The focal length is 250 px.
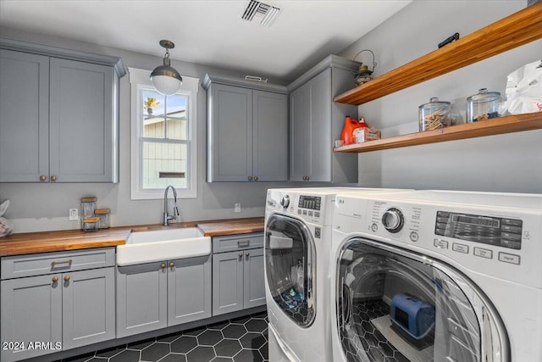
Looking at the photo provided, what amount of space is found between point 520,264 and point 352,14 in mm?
2190

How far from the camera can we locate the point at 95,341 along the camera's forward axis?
1919mm

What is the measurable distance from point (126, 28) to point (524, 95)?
287cm

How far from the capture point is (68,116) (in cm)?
215

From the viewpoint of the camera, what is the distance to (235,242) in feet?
7.93

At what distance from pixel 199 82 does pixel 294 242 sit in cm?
232

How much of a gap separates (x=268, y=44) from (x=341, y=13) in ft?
2.49

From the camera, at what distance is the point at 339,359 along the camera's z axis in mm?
1077

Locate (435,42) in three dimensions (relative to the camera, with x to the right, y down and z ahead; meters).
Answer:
(1.16, -0.97, 1.76)

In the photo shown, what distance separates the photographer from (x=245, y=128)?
2.86 metres

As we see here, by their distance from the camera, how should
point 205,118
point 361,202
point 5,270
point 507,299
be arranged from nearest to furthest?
point 507,299 < point 361,202 < point 5,270 < point 205,118

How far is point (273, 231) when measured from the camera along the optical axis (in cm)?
172

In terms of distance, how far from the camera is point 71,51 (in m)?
2.09

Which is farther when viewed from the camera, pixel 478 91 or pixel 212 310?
pixel 212 310

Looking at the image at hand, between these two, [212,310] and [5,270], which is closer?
[5,270]

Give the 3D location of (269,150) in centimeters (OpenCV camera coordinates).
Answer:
(-2, -36, 299)

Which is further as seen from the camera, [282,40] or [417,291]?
[282,40]

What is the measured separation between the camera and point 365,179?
2.36 m

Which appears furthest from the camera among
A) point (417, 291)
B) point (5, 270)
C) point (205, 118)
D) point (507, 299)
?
point (205, 118)

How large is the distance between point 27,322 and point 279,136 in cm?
269

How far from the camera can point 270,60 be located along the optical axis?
2.87 metres

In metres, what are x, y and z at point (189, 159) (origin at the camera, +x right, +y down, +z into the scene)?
(-0.95, -0.25, 2.92)

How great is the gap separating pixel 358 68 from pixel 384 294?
84.1 inches
